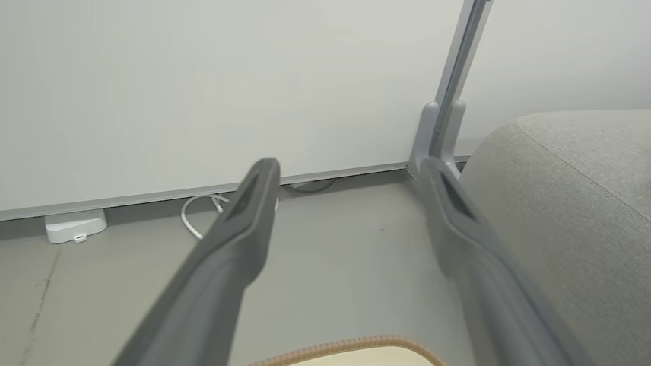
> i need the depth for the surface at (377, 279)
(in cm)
The camera is 71.5 cm from the surface at (377, 279).
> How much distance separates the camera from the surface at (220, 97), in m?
Roughly 0.650 m from the viewpoint.
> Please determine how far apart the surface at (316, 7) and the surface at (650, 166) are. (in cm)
I get 53.8 cm.
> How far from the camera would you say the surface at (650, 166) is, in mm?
Looks like 425 mm.
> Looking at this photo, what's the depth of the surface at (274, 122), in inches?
It's 28.1 in away.
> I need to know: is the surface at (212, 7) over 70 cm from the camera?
No.
